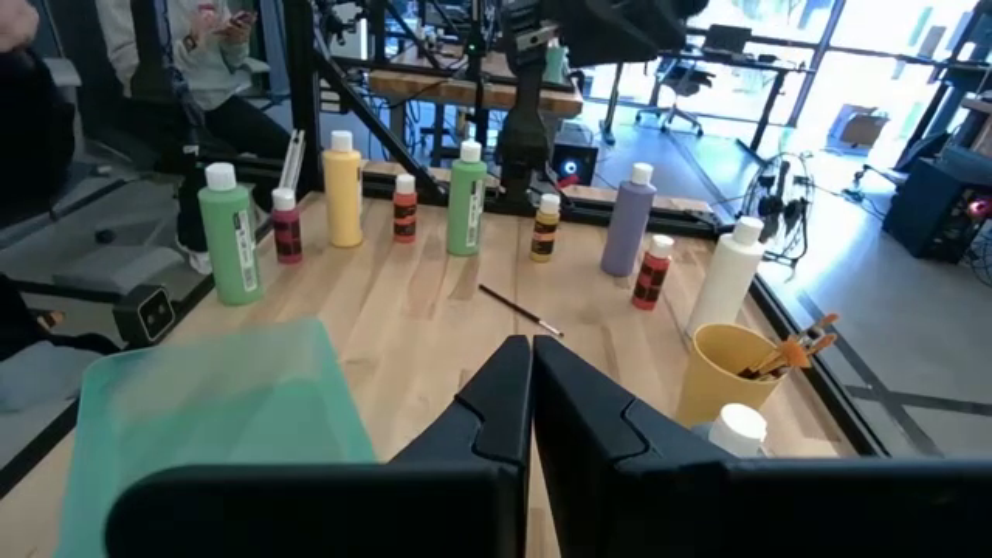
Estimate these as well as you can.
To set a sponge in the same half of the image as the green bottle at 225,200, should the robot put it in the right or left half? Left
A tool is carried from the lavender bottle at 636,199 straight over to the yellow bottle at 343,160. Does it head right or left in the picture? Left
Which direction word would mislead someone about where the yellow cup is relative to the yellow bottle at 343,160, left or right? Left
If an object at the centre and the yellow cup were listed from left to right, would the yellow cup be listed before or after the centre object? After
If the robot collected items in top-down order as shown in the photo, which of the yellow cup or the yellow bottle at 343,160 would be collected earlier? The yellow bottle
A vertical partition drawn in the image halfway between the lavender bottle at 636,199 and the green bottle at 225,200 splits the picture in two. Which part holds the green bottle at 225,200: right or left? Left
